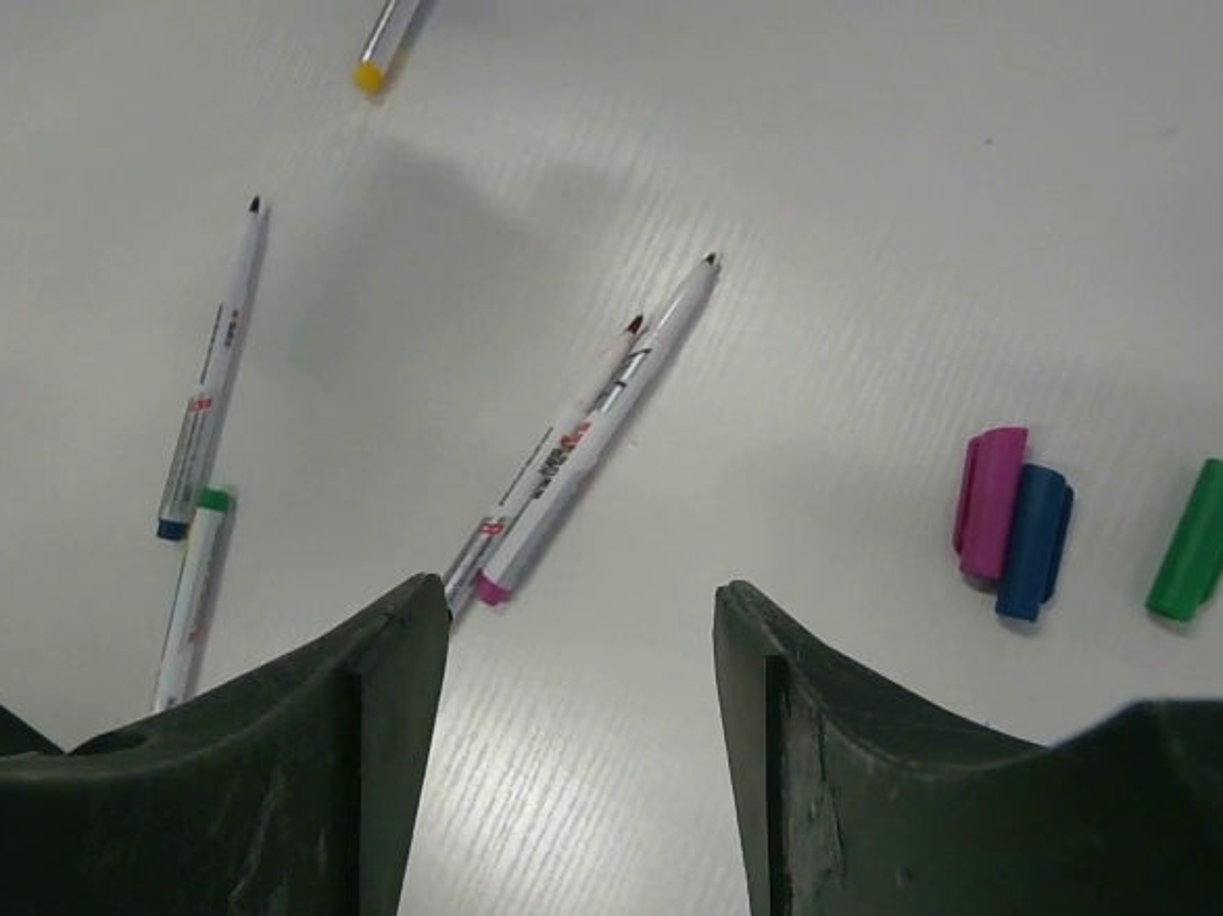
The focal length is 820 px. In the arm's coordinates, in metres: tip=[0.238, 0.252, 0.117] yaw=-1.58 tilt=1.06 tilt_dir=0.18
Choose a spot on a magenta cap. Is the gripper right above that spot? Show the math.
Magenta cap: pixel (996, 453)
Spot straight below the gripper: (708, 601)
Gap right in the picture ≈ 0.082 m
Gap up in the picture ≈ 0.040 m
Picture right, in the arm's axes = (cos(yaw), sin(yaw)) = (cos(-1.58), sin(-1.58)) = (-0.009, -1.000)
Picture up, in the arm's axes = (-sin(yaw), cos(yaw)) = (1.000, -0.009)
Move = gap right × picture right + gap up × picture up = 0.082 × (-0.009, -1.000) + 0.040 × (1.000, -0.009) = (0.039, -0.082) m
New position = tip + move = (0.238, 0.252) + (0.039, -0.082) = (0.277, 0.170) m
Distance to move = √(0.039² + (-0.082)²) = 0.091 m
Lined up (within 0.02 m)? 0.091 ≥ 0.02, so no
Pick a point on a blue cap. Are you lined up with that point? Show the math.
Blue cap: pixel (1042, 512)
Spot straight below the gripper: (708, 601)
Gap right in the picture ≈ 0.092 m
Gap up in the picture ≈ 0.024 m
Picture right, in the arm's axes = (cos(yaw), sin(yaw)) = (cos(-1.58), sin(-1.58)) = (-0.009, -1.000)
Picture up, in the arm's axes = (-sin(yaw), cos(yaw)) = (1.000, -0.009)
Move = gap right × picture right + gap up × picture up = 0.092 × (-0.009, -1.000) + 0.024 × (1.000, -0.009) = (0.023, -0.092) m
New position = tip + move = (0.238, 0.252) + (0.023, -0.092) = (0.261, 0.160) m
Distance to move = √(0.023² + (-0.092)²) = 0.095 m
Lined up (within 0.02 m)? 0.095 ≥ 0.02, so no
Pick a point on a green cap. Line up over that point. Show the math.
Green cap: pixel (1205, 541)
Spot straight below the gripper: (708, 601)
Gap right in the picture ≈ 0.130 m
Gap up in the picture ≈ 0.015 m
Picture right, in the arm's axes = (cos(yaw), sin(yaw)) = (cos(-1.58), sin(-1.58)) = (-0.009, -1.000)
Picture up, in the arm's axes = (-sin(yaw), cos(yaw)) = (1.000, -0.009)
Move = gap right × picture right + gap up × picture up = 0.130 × (-0.009, -1.000) + 0.015 × (1.000, -0.009) = (0.014, -0.130) m
New position = tip + move = (0.238, 0.252) + (0.014, -0.130) = (0.252, 0.122) m
Distance to move = √(0.014² + (-0.130)²) = 0.131 m
Already lined up (within 0.02 m)? 0.131 ≥ 0.02, so no
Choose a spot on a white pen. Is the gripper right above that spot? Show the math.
White pen: pixel (652, 349)
Spot straight below the gripper: (708, 601)
Gap right in the picture ≈ -0.015 m
Gap up in the picture ≈ 0.078 m
Picture right, in the arm's axes = (cos(yaw), sin(yaw)) = (cos(-1.58), sin(-1.58)) = (-0.009, -1.000)
Picture up, in the arm's axes = (-sin(yaw), cos(yaw)) = (1.000, -0.009)
Move = gap right × picture right + gap up × picture up = -0.015 × (-0.009, -1.000) + 0.078 × (1.000, -0.009) = (0.078, 0.014) m
New position = tip + move = (0.238, 0.252) + (0.078, 0.014) = (0.316, 0.266) m
Distance to move = √(0.078² + 0.014²) = 0.079 m
Lined up (within 0.02 m)? 0.079 ≥ 0.02, so no
